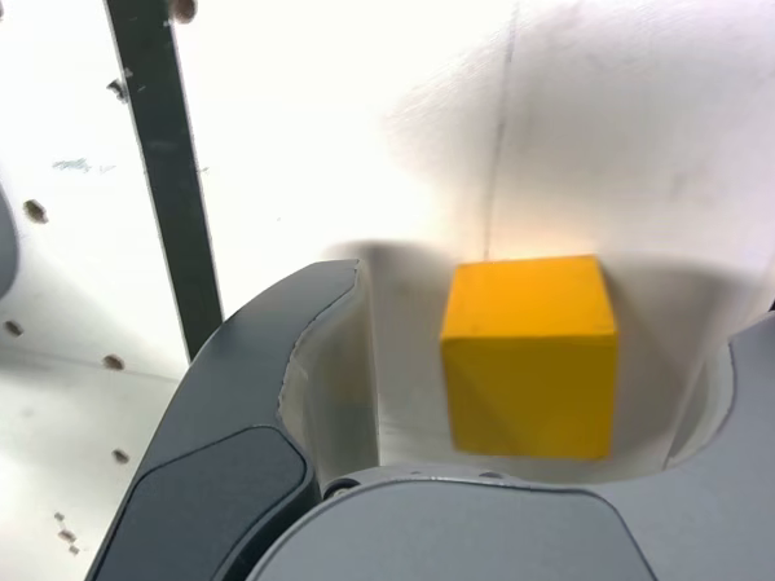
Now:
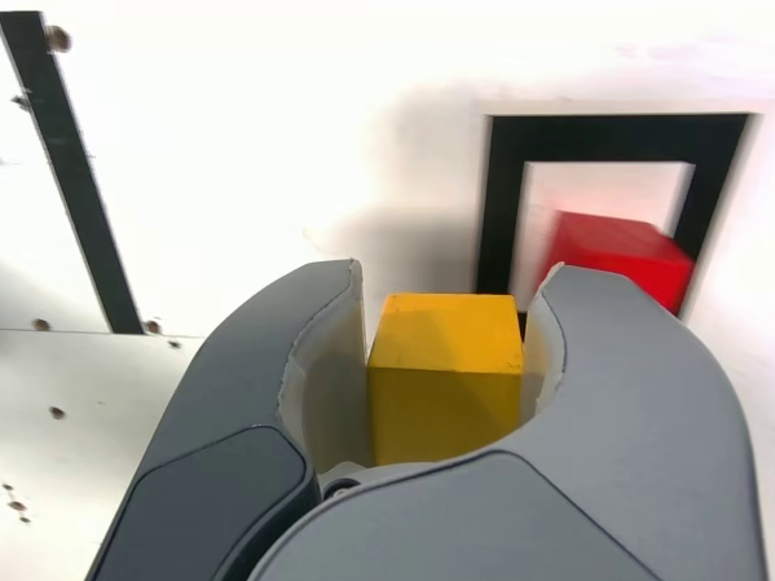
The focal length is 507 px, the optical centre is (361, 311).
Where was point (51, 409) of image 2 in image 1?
[114, 452]
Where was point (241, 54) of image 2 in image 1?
[444, 43]
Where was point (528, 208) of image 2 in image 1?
out of view
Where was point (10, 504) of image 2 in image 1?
[61, 533]
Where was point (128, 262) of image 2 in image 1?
[229, 306]
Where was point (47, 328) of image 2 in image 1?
[120, 366]
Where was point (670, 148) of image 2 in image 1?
out of view
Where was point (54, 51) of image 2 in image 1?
[174, 21]
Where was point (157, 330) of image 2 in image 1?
hidden
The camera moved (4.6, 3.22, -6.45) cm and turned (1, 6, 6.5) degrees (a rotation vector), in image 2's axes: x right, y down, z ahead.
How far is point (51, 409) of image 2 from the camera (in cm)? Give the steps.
Same point in image 1: (114, 452)
Lens distortion: small
Corrected for the turn = (114, 452) rotated by (-1, -6, -6.5) degrees = (63, 502)
Shift in y = 502 - 409 = 93 px
Pixels from centre = 502 - 311 = 191 px
Depth = (focal length × move down - pixels from centre × move ahead) / shift = (507 × 3.22 - 191 × (-6.45)) / 93 = (1632.54 - (-1231.95)) / 93 = 2864.49 / 93 = 30.8 cm
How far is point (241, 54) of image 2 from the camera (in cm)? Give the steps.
Same point in image 1: (444, 43)
Lens distortion: small
Corrected for the turn = (444, 43) rotated by (-1, -6, -6.5) degrees = (360, 52)
Shift in x = 360 - 241 = 119 px
Pixels from centre = 360 - 361 = -1 px
Depth = (focal length × move right - pixels from centre × move ahead) / shift = (507 × 4.6 - (-1) × (-6.45)) / 119 = (2332.2 - 6.45) / 119 = 2325.75 / 119 = 19.5 cm
